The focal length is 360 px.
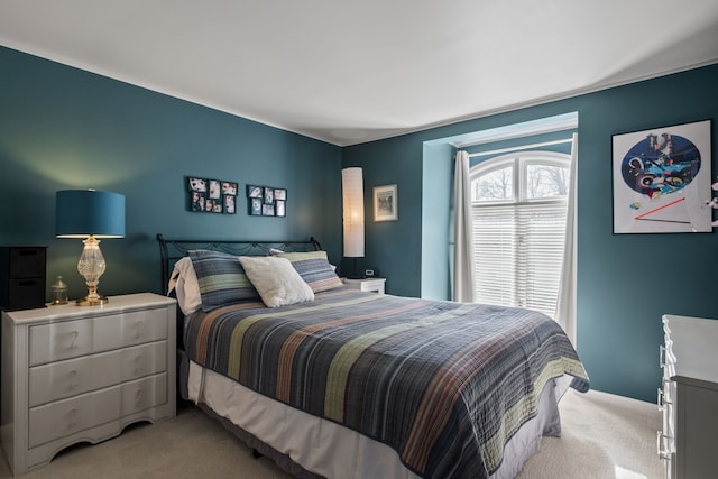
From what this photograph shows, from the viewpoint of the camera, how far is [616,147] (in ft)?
9.48

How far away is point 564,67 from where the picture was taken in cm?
262

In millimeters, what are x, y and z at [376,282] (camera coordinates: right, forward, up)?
(201, 4141, -492)

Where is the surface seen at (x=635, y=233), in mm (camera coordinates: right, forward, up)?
(2169, 2816, 44)

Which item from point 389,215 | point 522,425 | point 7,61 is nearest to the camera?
point 522,425

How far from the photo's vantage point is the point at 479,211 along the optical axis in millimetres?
4250

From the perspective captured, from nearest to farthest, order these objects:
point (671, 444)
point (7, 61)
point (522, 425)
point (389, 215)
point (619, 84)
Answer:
point (671, 444), point (522, 425), point (7, 61), point (619, 84), point (389, 215)

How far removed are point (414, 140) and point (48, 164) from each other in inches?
130

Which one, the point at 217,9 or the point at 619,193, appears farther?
the point at 619,193

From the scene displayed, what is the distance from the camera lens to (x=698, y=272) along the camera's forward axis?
257 cm

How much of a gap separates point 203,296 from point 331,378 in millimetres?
1352

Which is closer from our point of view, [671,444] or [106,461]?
[671,444]

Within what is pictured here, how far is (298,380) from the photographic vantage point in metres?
1.75

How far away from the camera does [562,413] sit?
8.75 ft

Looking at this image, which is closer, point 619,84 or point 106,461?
point 106,461

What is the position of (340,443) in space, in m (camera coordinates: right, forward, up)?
(-0.08, 1.57, -0.89)

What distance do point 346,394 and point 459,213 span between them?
123 inches

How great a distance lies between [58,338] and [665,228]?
4.11 m

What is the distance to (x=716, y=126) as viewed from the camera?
99.3 inches

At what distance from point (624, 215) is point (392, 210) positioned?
2254 mm

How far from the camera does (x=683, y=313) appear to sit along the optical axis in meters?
2.62

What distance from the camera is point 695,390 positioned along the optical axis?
1003mm

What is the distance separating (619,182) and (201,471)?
11.6 ft
